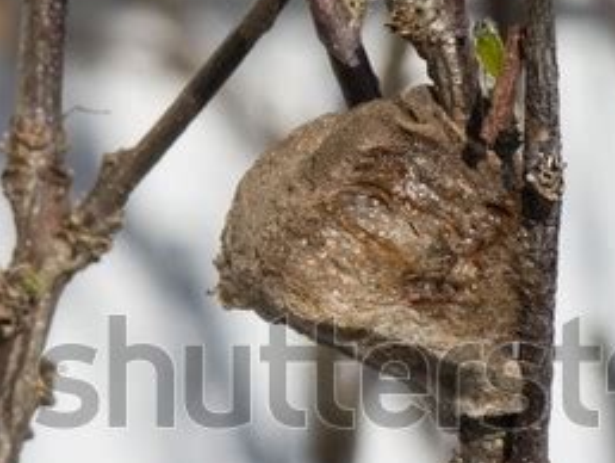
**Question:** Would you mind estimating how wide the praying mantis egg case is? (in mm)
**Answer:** 21 mm

